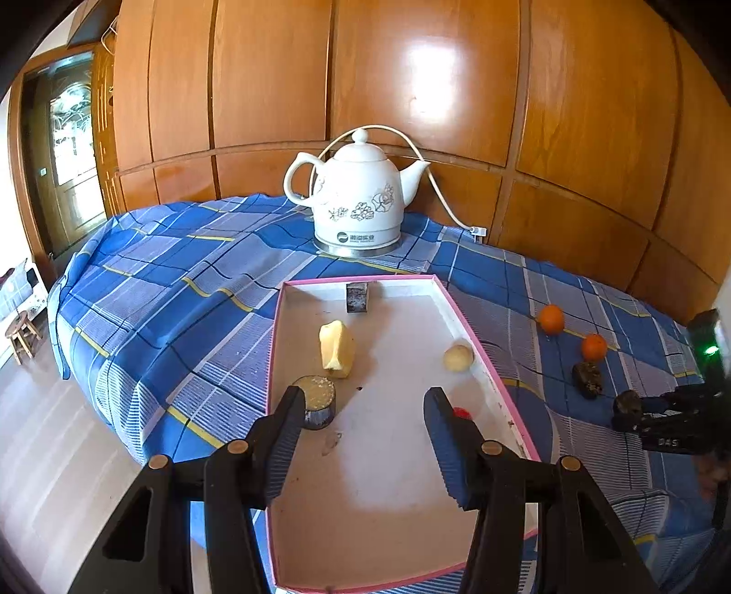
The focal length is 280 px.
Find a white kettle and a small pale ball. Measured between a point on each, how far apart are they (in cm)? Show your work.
White kettle: pixel (359, 198), depth ≈ 37.5 cm
Small pale ball: pixel (458, 357), depth ≈ 24.7 cm
Difference across the image ≈ 22.6 cm
Depth difference = 37.5 − 24.7 = 12.8 cm
Total distance = √(difference across the image² + depth difference²) = √(22.6² + 12.8²) = 26.0 cm
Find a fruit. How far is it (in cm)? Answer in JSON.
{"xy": [549, 318], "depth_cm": 30.5}
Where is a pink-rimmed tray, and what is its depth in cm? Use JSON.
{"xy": [364, 514], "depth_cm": 15.6}
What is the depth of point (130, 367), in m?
0.226
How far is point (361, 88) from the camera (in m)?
0.425
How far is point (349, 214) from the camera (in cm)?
38.7
